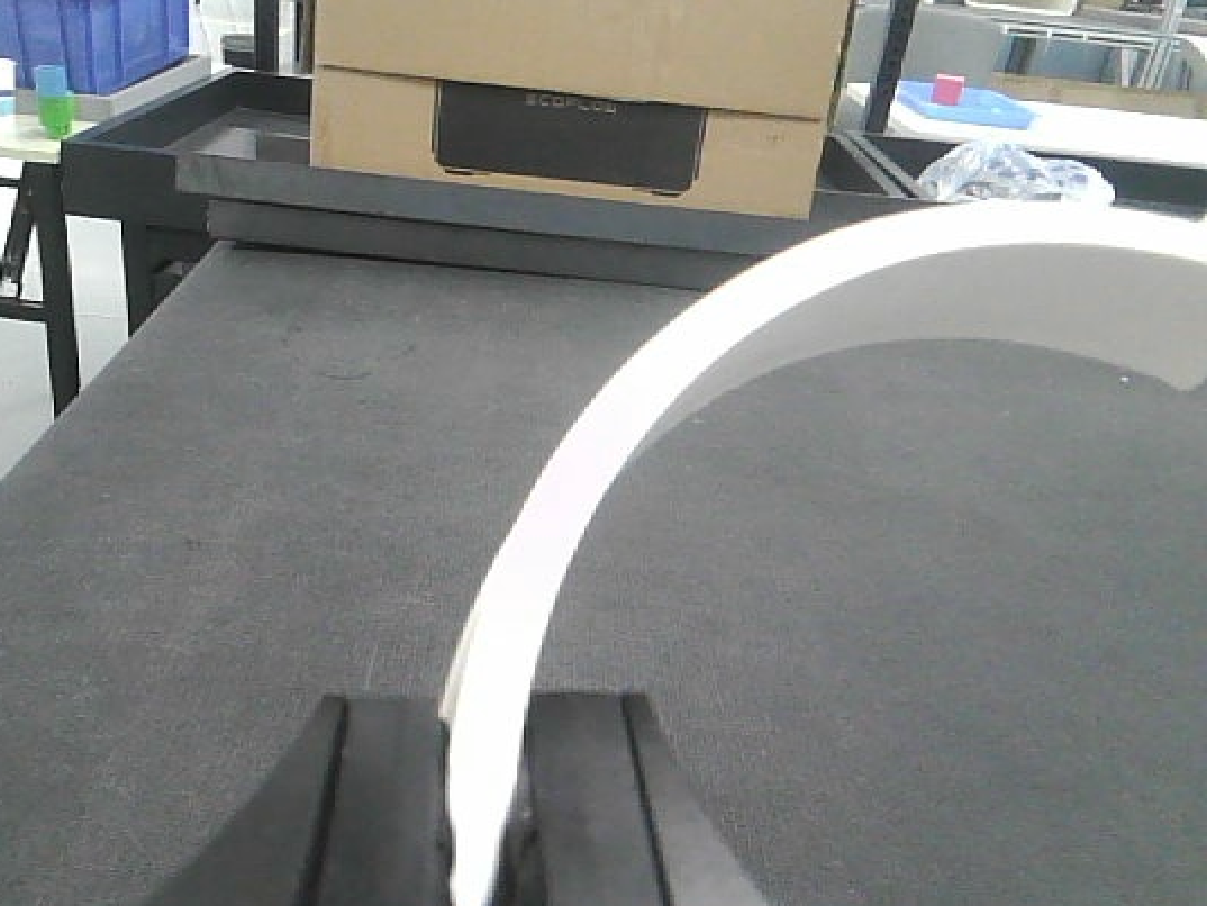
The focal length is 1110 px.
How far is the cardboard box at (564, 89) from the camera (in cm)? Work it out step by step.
True size ~ 45.7 cm
Edge pixels: (313, 89), (835, 89)
Size in pixels = 835 - 313 = 522 px
Distance from the camera = focal length * true size / size in pixels = 1110 * 45.7 / 522 = 97.2 cm
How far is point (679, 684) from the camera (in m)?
0.53
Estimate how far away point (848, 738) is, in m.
0.51
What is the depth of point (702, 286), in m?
1.03
